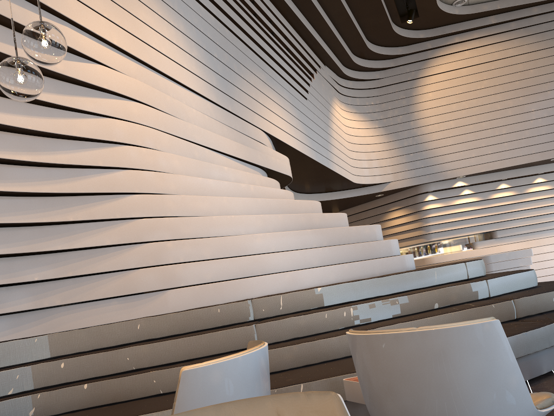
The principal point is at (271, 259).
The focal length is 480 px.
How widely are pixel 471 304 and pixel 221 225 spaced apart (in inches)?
86.7

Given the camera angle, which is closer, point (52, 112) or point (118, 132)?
point (52, 112)

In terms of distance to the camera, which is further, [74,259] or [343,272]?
[343,272]

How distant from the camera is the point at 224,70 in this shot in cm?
510

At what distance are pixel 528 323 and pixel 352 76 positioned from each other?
814cm

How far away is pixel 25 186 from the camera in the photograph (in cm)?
299

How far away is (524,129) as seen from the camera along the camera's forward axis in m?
10.2

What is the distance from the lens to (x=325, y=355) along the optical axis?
3403 mm

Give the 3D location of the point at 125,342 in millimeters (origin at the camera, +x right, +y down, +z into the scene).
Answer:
(-1030, 583, 3359)

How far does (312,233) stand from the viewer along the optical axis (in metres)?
4.38

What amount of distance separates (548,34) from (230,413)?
478 inches

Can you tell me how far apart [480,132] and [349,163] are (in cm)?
302

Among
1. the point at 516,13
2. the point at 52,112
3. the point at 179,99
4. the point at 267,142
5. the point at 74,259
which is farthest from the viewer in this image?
the point at 516,13

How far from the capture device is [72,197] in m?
3.22

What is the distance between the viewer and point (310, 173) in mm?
8559

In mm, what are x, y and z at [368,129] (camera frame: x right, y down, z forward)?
(2180, -2922, 10693)

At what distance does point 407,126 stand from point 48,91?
29.7ft

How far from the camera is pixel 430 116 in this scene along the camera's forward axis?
34.7ft

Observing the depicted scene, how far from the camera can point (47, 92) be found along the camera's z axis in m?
3.01

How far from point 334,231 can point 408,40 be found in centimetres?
768

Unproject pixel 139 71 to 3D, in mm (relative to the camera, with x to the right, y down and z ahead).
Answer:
(-1029, -1466, 3716)

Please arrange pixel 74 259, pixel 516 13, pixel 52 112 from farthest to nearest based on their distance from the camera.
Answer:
pixel 516 13 > pixel 74 259 > pixel 52 112

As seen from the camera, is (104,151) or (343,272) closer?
(104,151)
